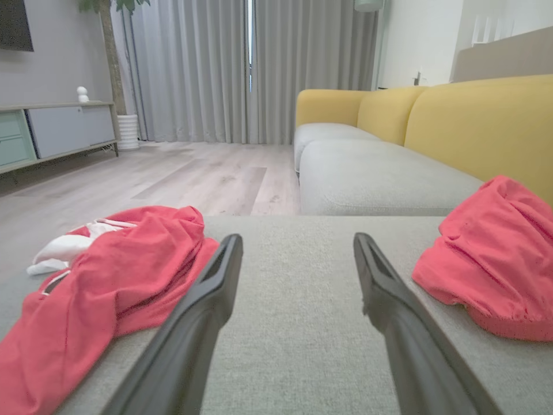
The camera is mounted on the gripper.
What's the depth of the curtains @ (198, 69) in this frame in feet? Return JSON. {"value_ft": 11.4}
What's the camera's distance to pixel (13, 317) in feet? Return JSON. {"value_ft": 0.9}
Give me the depth of pixel (163, 42). Report lengths in feet. Return JSON. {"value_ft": 11.1}
How much distance separates the camera from pixel (253, 32) in feet? Return JSON. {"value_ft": 10.9}
Is pixel (509, 391) further away from the camera than pixel (82, 86)? Return JSON. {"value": false}
Hey, which is nearer the camera, pixel (420, 36) or pixel (105, 97)? Return JSON. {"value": "pixel (420, 36)"}
What's the distance between pixel (82, 86) and the curtains @ (198, 69) in feet? Return JSON. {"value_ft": 4.1}
